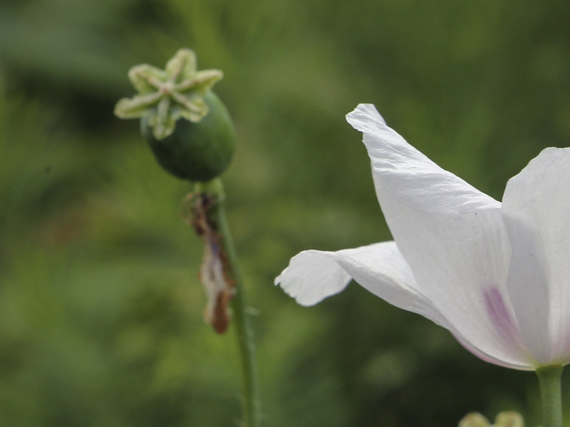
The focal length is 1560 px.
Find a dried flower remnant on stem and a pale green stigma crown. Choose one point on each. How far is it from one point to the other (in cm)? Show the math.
Dried flower remnant on stem: pixel (212, 261), depth ≈ 31.3 cm
Pale green stigma crown: pixel (169, 92), depth ≈ 29.7 cm
Difference in the image plane ≈ 3.2 cm
Depth difference = 31.3 - 29.7 = 1.6 cm
Total distance = √(difference in the image plane² + depth difference²) = √(3.2² + 1.6²) = 3.6 cm
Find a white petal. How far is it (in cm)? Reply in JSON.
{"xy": [446, 240], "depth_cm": 28.6}
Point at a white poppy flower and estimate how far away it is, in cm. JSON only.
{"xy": [542, 238], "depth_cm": 28.6}
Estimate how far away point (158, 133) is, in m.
0.29
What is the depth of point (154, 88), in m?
0.30
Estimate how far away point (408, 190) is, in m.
0.28
